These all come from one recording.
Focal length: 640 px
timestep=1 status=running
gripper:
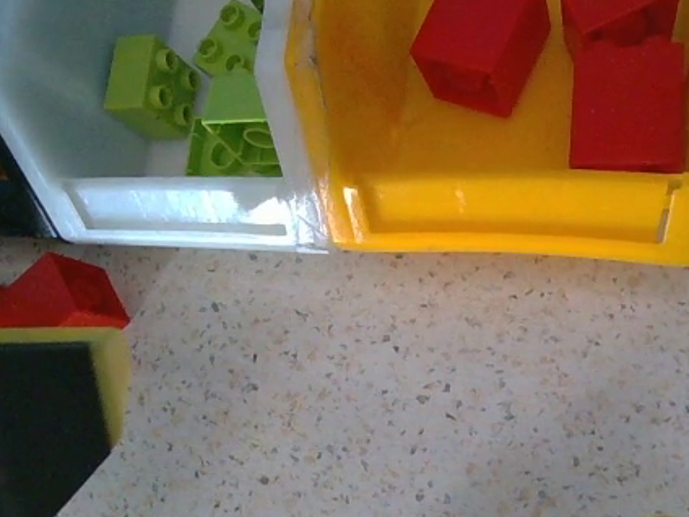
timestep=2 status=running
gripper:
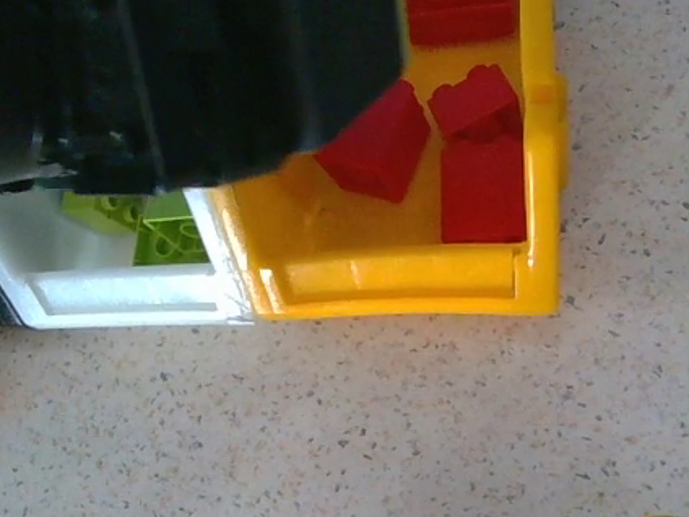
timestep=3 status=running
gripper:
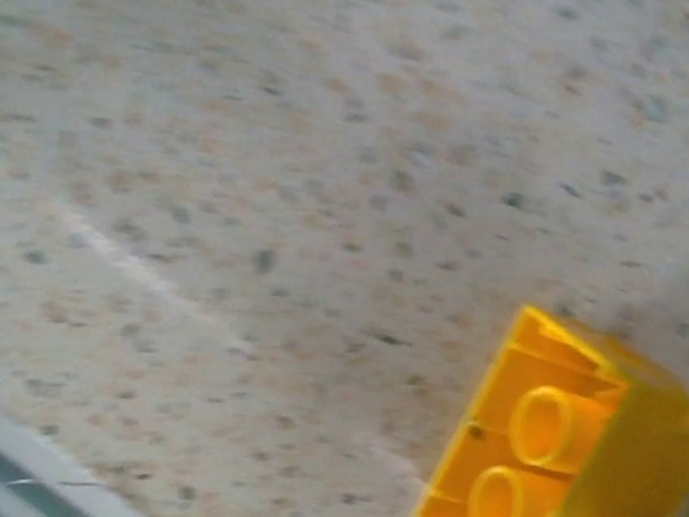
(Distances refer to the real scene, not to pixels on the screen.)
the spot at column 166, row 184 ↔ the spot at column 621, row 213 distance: 8.6 cm
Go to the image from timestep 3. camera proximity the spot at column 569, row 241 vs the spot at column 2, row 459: the spot at column 569, row 241
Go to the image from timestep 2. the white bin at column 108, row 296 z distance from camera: 28.3 cm
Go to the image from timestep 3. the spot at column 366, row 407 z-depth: 12.7 cm
